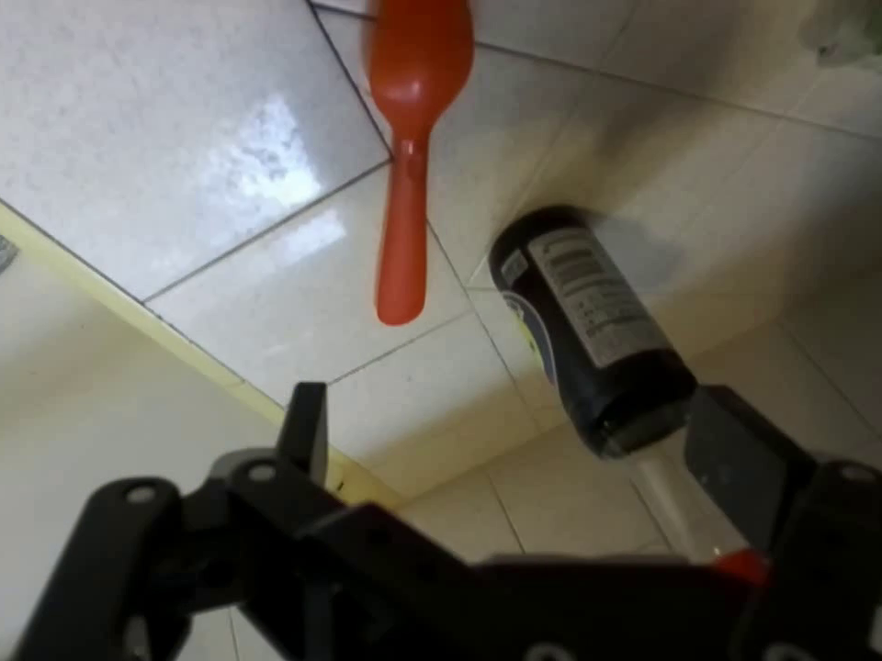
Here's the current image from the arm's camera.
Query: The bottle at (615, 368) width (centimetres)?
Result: 4.3 cm
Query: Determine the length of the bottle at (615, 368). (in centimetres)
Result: 10.2 cm
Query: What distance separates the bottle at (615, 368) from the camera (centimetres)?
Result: 24.0 cm
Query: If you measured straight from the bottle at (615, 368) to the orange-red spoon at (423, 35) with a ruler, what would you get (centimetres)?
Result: 13.0 cm
